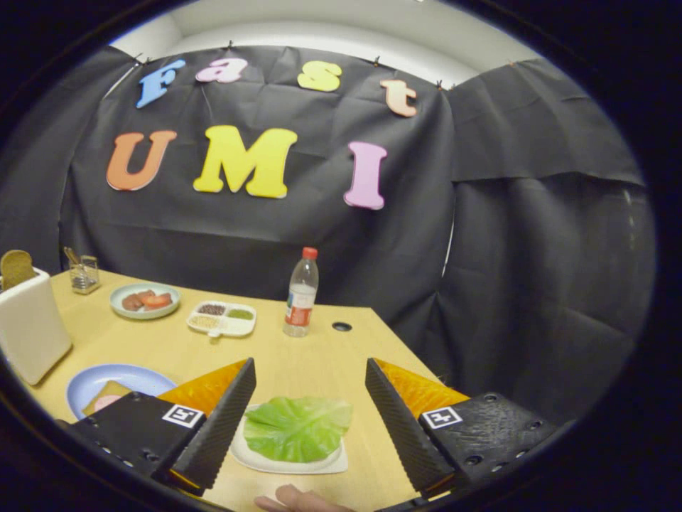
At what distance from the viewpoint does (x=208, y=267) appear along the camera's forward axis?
0.716 metres

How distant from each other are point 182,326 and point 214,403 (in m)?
0.462

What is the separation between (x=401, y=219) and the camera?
2.943 ft

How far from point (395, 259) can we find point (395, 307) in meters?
0.235

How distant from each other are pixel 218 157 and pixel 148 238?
440mm

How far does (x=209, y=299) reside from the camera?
0.576 meters

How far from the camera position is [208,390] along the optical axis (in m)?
0.081

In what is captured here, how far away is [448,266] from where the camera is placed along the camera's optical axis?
0.922 metres

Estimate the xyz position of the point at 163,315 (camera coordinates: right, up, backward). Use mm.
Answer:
(-431, -167, -417)

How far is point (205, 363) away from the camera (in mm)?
312

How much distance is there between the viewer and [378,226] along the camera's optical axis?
0.893 metres

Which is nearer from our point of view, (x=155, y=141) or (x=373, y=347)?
(x=373, y=347)

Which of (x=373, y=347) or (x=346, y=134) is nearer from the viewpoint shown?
(x=373, y=347)

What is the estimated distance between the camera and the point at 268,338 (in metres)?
0.454

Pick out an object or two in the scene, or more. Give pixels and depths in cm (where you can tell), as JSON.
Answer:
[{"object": "blue plate", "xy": [101, 377]}, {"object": "bread slice", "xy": [16, 268]}, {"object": "leafy greens", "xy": [296, 429], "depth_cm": 19.6}, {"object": "white toaster", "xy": [25, 326]}, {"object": "white tray", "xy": [258, 461]}]

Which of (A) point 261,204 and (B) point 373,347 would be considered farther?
(A) point 261,204

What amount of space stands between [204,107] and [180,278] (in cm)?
82.3

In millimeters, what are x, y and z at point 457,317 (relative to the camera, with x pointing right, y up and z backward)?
(488, -285, -824)
